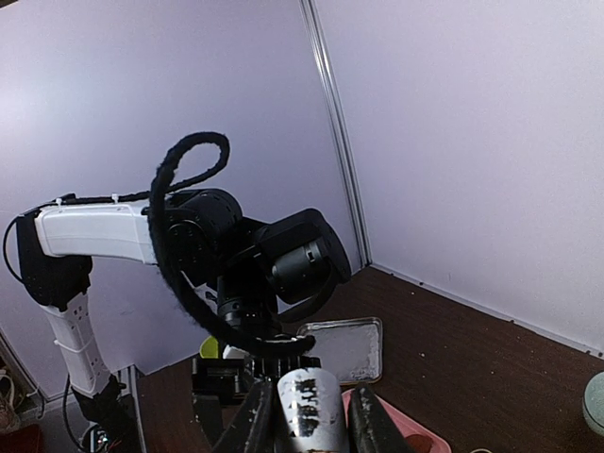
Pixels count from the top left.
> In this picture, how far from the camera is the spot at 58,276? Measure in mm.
310
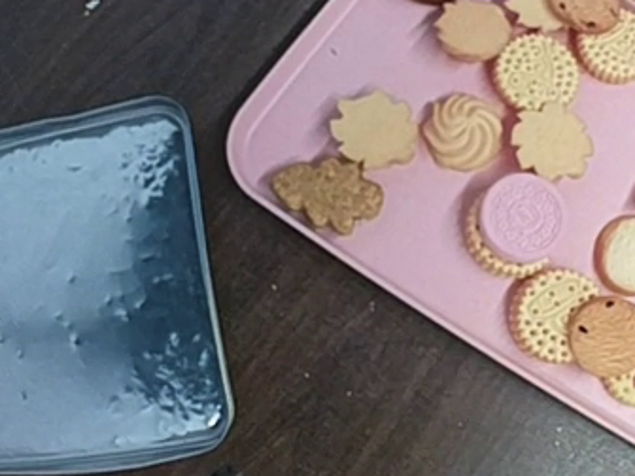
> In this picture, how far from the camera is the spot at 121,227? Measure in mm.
331
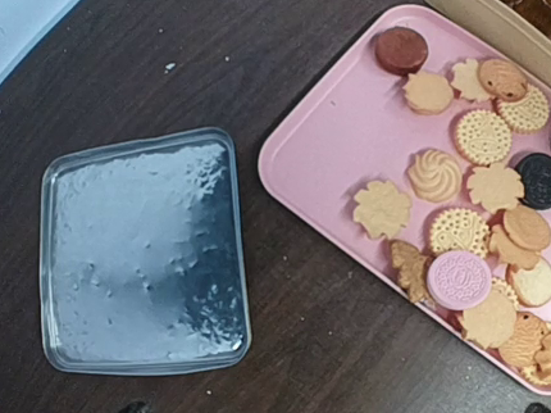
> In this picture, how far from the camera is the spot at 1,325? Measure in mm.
344
